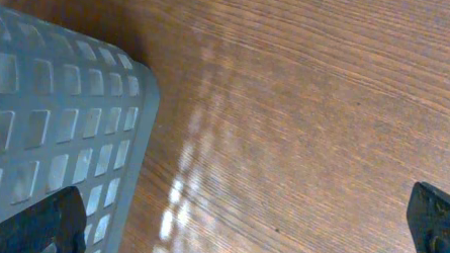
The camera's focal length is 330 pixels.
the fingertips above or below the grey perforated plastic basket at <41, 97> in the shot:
below
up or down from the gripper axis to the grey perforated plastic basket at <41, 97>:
down
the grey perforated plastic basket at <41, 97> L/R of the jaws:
left
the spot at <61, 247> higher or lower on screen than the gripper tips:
lower
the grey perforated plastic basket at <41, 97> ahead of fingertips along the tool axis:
0.11 m
